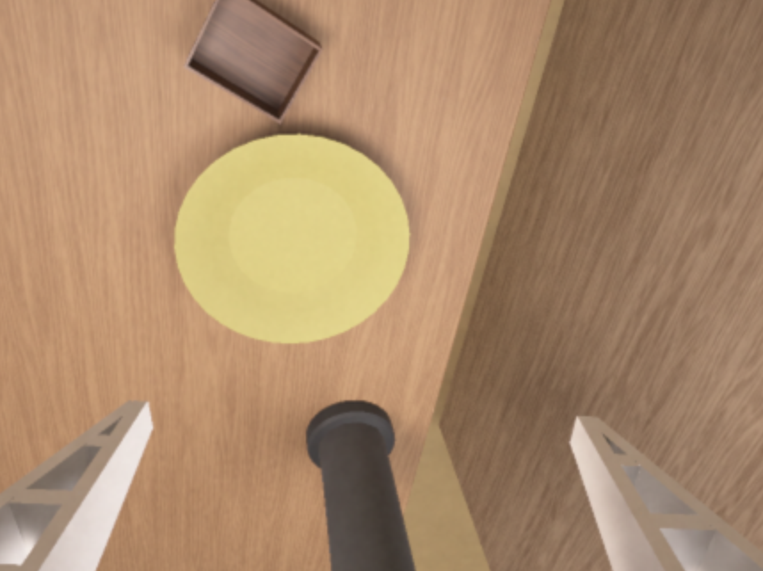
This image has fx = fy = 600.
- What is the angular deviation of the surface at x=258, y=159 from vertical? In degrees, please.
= 59
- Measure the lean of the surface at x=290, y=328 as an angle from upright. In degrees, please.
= 59
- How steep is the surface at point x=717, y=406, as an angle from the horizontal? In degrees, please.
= 90
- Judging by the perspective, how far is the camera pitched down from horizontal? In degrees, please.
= 56
